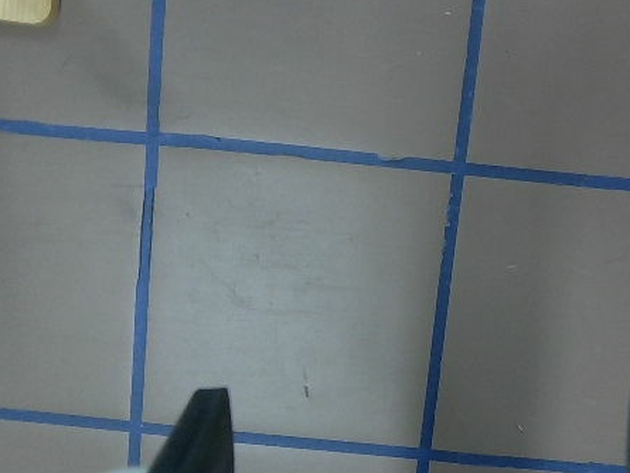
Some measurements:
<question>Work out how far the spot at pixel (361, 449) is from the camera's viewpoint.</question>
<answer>The camera is separated from the spot at pixel (361, 449) by 21.0 inches.</answer>
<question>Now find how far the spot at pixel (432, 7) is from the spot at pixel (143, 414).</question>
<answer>In the real scene, the spot at pixel (143, 414) and the spot at pixel (432, 7) are separated by 15.6 inches, point to point.</answer>
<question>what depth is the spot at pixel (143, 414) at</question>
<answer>The estimated depth of the spot at pixel (143, 414) from the camera is 21.5 inches.</answer>
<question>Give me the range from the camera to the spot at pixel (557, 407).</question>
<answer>Seen from the camera, the spot at pixel (557, 407) lies at a depth of 20.4 inches.</answer>
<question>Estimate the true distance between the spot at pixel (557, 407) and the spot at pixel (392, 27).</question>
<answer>The spot at pixel (557, 407) and the spot at pixel (392, 27) sit about 13.0 inches from each other.</answer>
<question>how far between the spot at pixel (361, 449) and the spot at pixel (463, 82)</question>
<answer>The spot at pixel (463, 82) lies at a distance from the spot at pixel (361, 449) of about 12.1 inches.</answer>
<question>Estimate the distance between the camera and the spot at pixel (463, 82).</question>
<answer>Measured from the camera, the spot at pixel (463, 82) is 20.0 inches away.</answer>
